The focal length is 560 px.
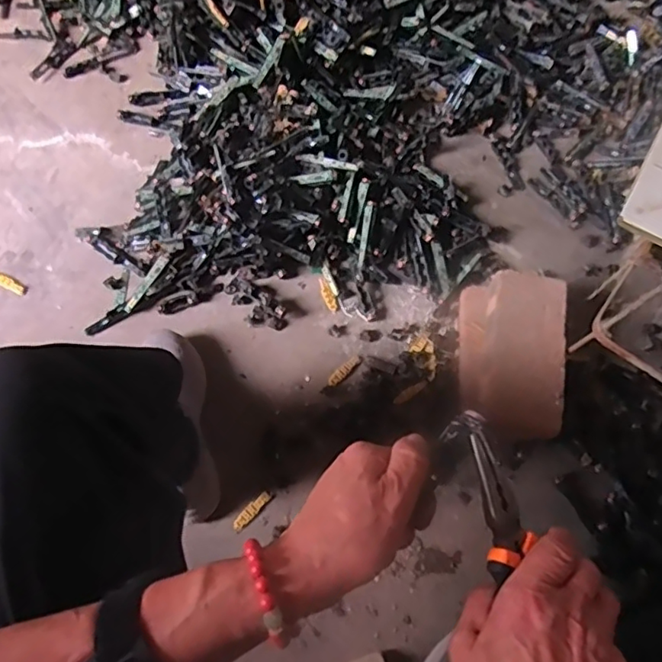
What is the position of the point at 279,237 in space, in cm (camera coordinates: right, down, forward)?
(-7.7, -14.0, 84.6)

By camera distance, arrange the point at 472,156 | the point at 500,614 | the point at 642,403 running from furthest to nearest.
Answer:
1. the point at 472,156
2. the point at 642,403
3. the point at 500,614

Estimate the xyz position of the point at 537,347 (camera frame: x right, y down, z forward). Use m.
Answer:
(0.270, 0.021, 0.740)

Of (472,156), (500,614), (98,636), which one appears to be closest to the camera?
(98,636)

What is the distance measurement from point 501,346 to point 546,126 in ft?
1.471

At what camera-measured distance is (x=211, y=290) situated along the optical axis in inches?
33.03

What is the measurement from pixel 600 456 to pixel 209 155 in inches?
28.29

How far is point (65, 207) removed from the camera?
0.872 m

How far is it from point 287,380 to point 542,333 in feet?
1.160

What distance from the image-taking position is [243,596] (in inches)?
10.64

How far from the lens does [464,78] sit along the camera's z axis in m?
0.926

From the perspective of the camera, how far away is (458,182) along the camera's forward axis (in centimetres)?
91.7

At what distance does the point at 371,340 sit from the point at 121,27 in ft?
2.210

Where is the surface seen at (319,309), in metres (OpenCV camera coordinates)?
(-0.018, -0.033, 0.851)

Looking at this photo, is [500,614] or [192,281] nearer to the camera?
[500,614]

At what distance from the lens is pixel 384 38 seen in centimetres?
93.5

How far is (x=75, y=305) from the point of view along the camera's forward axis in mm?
829

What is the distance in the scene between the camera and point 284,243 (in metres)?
0.850

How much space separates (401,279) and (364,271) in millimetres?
59

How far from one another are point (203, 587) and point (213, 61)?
2.851ft

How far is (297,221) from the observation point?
82.6 centimetres

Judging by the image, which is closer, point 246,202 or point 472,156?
point 246,202

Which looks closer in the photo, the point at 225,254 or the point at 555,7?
the point at 225,254
